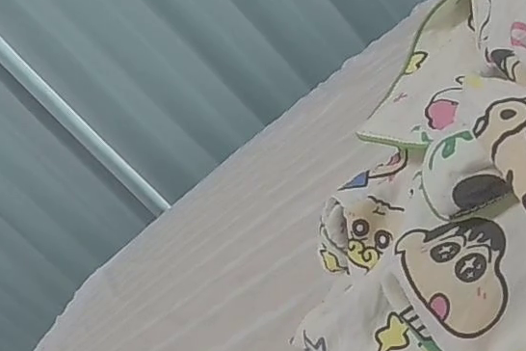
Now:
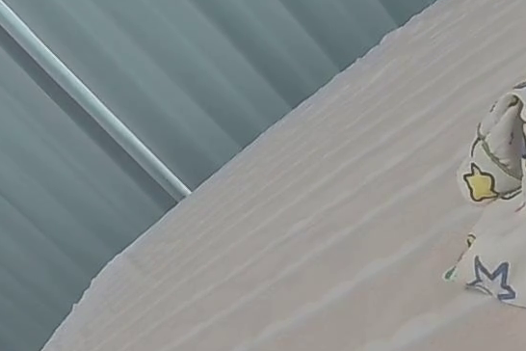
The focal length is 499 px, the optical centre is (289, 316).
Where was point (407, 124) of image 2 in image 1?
[329, 172]
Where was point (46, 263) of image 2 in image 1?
[35, 274]
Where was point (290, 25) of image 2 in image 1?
[263, 47]
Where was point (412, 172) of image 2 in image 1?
[317, 226]
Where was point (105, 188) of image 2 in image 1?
[90, 203]
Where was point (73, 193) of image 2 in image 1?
[60, 207]
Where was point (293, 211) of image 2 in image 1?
[231, 250]
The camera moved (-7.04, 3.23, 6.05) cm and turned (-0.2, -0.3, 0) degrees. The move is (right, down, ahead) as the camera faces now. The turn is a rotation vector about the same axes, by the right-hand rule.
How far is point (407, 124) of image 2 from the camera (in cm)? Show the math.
Match in image 1: (329, 172)
Lens distortion: too large to triangulate
Estimated depth ≈ 47.4 cm
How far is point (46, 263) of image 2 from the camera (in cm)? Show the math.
Match in image 1: (35, 274)
Lens distortion: too large to triangulate
Estimated depth ≈ 193.9 cm
